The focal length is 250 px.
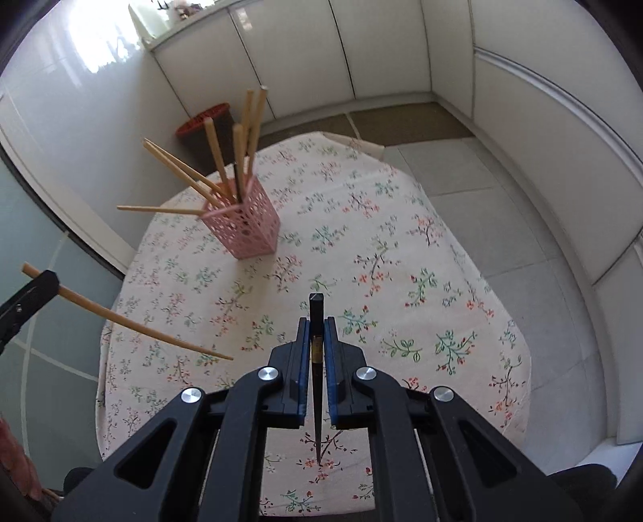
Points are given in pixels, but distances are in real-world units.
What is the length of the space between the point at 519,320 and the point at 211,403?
2.018 ft

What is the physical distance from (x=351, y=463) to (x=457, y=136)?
3.603 ft

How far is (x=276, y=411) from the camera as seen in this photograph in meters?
0.065

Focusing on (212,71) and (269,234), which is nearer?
(269,234)

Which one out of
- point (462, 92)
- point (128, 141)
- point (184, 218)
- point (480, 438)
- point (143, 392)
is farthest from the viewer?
point (462, 92)

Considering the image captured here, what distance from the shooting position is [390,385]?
0.072 m

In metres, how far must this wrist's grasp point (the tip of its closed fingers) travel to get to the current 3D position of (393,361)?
0.147

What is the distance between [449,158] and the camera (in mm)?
742

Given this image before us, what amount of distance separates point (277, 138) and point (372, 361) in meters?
1.154

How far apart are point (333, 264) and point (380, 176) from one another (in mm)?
188

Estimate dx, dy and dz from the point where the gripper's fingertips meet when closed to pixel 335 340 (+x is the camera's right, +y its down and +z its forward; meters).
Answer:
(0.007, -0.005, -0.027)

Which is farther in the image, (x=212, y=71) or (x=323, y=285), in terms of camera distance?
(x=212, y=71)

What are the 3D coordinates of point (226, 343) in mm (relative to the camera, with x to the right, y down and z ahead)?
(-118, 102, 295)

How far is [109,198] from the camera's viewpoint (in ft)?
1.726

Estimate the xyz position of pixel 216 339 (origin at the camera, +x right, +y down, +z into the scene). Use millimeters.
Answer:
(-136, 100, 303)

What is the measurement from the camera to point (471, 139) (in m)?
0.778

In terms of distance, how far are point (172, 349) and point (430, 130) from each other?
1.129 meters

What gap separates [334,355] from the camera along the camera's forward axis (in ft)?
0.297

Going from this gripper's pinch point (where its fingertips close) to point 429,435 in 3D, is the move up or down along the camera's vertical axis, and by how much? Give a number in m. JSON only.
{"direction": "down", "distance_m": 0.017}

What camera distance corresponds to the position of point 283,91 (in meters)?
0.942

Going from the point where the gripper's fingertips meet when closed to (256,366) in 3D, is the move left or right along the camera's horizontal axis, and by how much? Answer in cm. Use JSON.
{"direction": "left", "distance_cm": 7.3}

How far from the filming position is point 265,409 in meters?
0.067

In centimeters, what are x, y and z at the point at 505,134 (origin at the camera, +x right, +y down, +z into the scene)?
(60.6, -42.0, 54.0)

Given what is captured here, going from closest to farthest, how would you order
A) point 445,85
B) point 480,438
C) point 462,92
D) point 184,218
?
point 480,438 < point 184,218 < point 462,92 < point 445,85

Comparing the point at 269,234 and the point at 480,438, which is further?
the point at 269,234

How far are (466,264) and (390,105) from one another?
1.111 m

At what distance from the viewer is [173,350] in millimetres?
309
